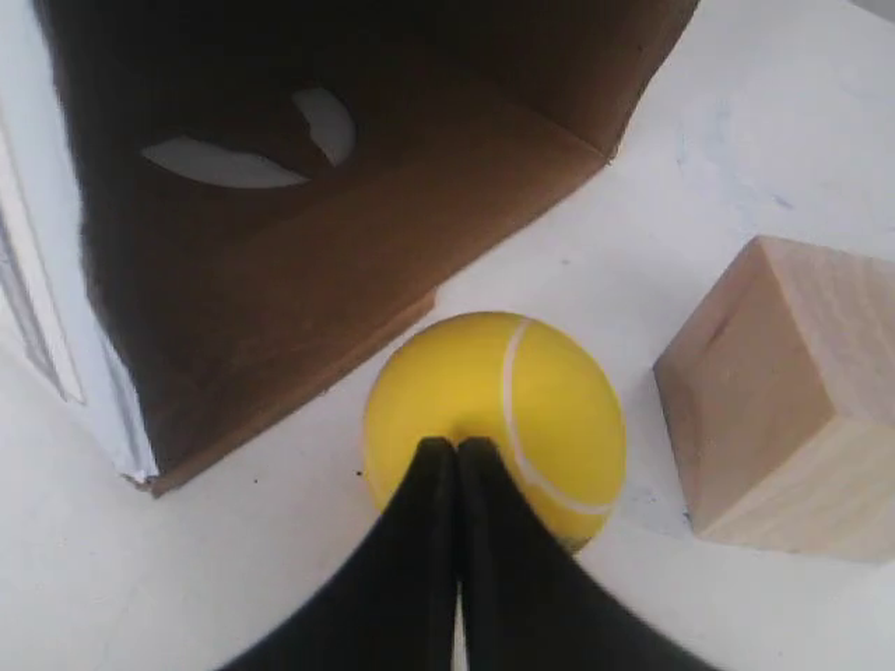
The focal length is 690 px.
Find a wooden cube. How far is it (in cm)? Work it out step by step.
Pixel: (775, 378)
Opposite edges: (774, 239), (774, 548)
Apparent size = 548 - 239 = 309 px
Actual size ≈ 8.3 cm
Depth = focal length · actual size / apparent size = 690 · 8.3 / 309 = 18.5 cm
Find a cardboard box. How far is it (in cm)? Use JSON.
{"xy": [241, 299], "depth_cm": 20.4}
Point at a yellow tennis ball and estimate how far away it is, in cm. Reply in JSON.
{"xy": [495, 376], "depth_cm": 12.8}
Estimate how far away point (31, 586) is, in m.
0.14
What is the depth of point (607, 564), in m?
0.18
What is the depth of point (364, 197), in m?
0.25
